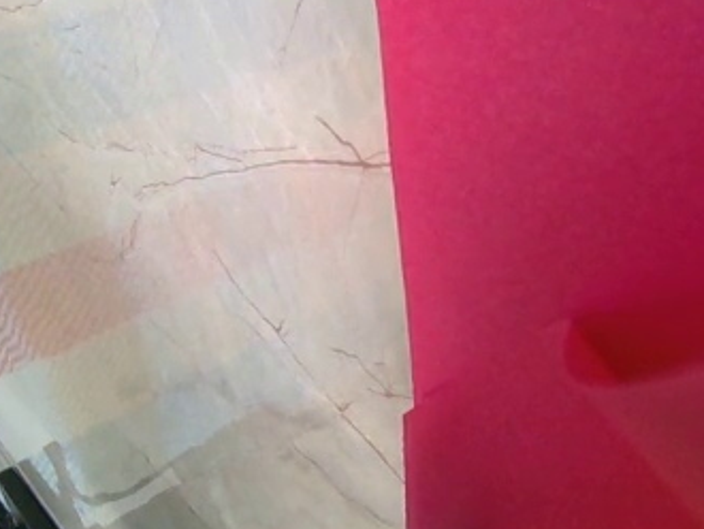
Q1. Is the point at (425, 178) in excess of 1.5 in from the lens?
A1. Yes

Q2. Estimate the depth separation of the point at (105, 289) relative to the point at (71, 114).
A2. 1.1 in

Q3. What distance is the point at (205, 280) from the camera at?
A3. 5.2 in

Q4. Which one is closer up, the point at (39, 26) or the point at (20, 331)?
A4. The point at (39, 26)

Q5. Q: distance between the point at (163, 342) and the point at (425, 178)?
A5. 3.9 in

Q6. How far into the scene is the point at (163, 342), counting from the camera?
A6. 6.4 in

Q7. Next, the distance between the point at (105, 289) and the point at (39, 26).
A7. 2.2 in

